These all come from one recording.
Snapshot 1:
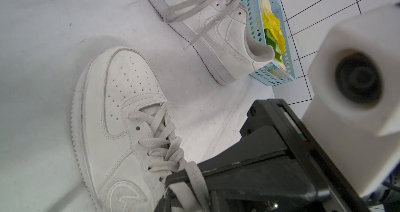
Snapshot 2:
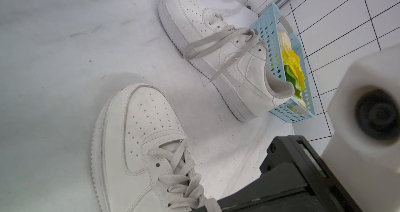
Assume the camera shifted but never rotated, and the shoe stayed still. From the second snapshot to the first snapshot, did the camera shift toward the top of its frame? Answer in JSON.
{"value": "no"}
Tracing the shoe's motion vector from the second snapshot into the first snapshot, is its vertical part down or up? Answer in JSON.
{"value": "up"}
